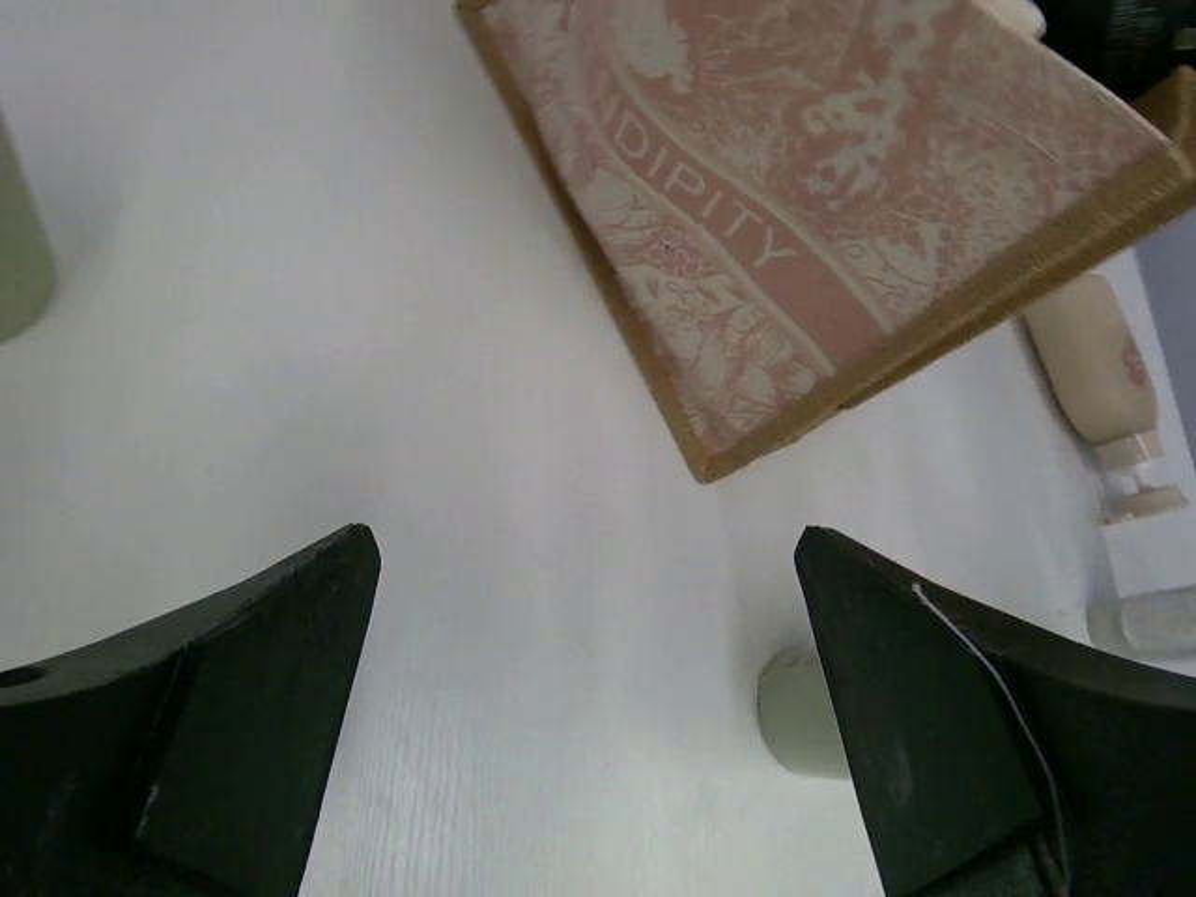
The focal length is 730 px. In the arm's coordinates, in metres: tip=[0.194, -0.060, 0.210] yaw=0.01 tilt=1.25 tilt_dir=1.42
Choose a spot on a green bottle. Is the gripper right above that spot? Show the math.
Green bottle: at (27, 262)
Spot straight below the gripper: (389, 636)
Error right in the image ≈ -0.158 m
Error up in the image ≈ 0.129 m
Image right, in the arm's axes = (cos(yaw), sin(yaw)) = (cos(0.01), sin(0.01)) = (1.000, 0.010)
Image up, in the arm's axes = (-sin(yaw), cos(yaw)) = (-0.010, 1.000)
Move = error right * image right + error up * image up = -0.158 * (1.000, 0.010) + 0.129 * (-0.010, 1.000) = (-0.159, 0.127) m
Goal = tip + move = (0.194, -0.060) + (-0.159, 0.127) = (0.035, 0.067) m
Length of the move = sqrt((-0.159)^2 + 0.127^2) = 0.203 m
Lined up (within 0.02 m)? 0.203 >= 0.02, so no
